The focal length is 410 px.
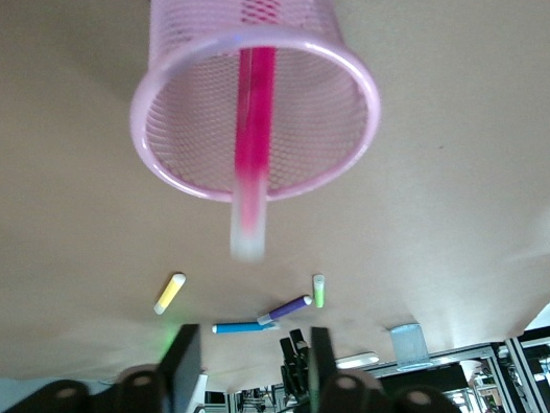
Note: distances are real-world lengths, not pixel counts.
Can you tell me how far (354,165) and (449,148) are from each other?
0.082 metres

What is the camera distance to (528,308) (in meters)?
1.059

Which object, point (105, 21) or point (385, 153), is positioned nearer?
point (105, 21)

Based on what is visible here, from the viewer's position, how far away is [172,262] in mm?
467

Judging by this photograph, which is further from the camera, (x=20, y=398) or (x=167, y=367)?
(x=20, y=398)

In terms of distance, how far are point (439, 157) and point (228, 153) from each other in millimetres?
232

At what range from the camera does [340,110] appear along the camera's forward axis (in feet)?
0.564

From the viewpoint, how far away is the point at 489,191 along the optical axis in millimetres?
424

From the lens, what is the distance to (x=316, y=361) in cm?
13.1

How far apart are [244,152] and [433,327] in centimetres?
110.3

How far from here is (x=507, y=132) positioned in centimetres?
33.3

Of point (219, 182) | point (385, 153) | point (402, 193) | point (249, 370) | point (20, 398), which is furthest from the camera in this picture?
point (249, 370)

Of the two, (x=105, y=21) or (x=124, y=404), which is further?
(x=105, y=21)

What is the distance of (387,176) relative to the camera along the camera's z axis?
36.7cm

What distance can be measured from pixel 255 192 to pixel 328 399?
0.082 meters

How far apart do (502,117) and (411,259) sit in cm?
30.2

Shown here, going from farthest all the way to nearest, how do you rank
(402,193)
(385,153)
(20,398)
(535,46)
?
(20,398), (402,193), (385,153), (535,46)

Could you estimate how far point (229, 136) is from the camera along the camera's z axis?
19.8cm

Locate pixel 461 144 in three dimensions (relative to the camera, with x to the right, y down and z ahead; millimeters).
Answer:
(158, -52, 339)

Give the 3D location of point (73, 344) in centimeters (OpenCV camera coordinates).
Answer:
(-35.5, 24.3, 70.9)

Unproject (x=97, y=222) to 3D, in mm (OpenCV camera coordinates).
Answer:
(-159, 14, 364)

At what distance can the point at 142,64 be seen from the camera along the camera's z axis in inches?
8.86

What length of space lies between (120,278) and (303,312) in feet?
1.179
